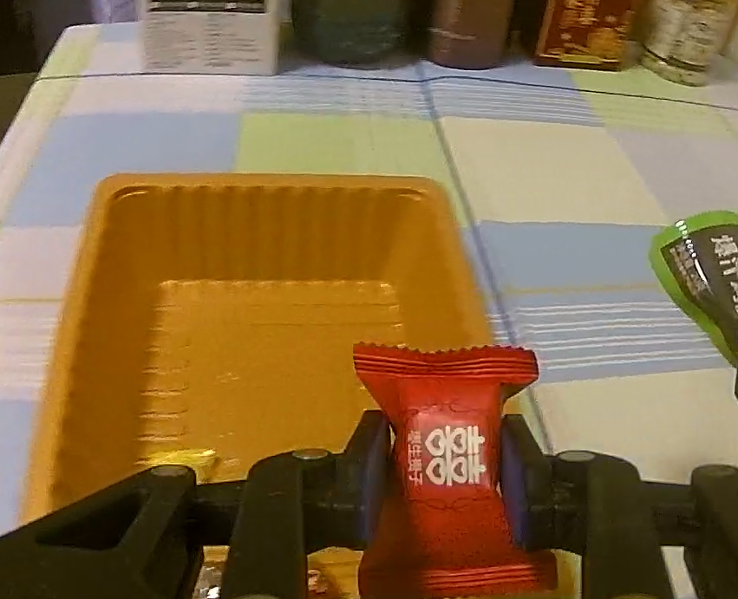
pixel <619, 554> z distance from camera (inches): 2.8
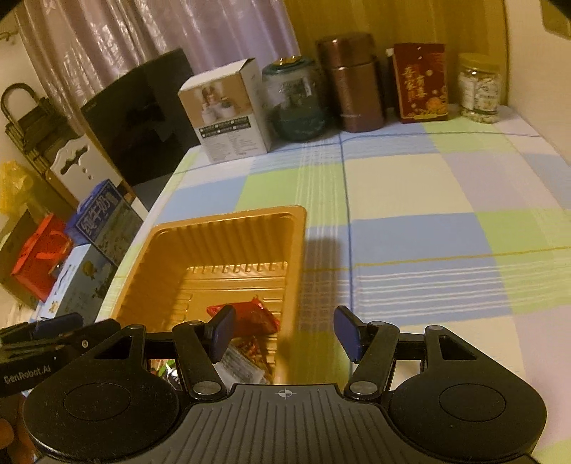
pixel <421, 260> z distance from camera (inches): 10.5
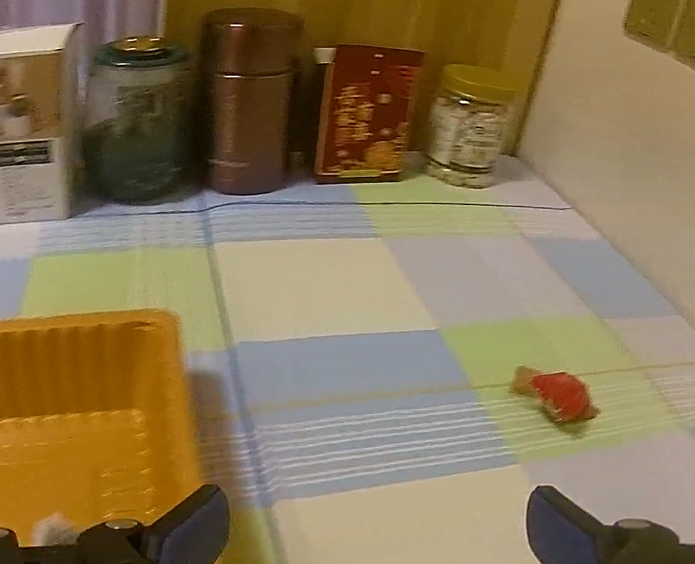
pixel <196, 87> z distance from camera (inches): 23.7
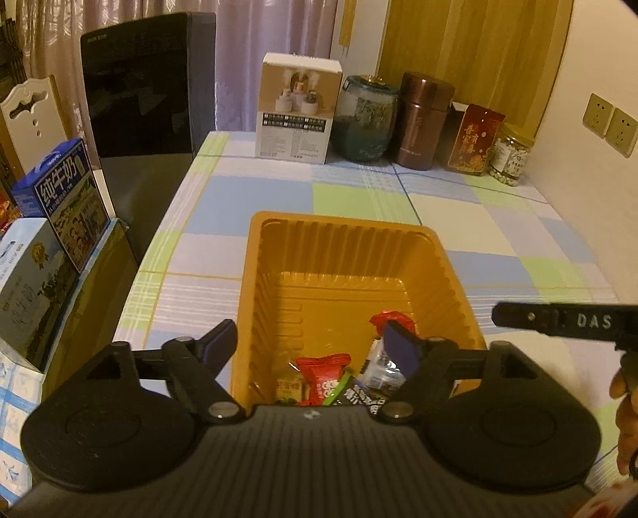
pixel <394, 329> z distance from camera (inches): 5.1
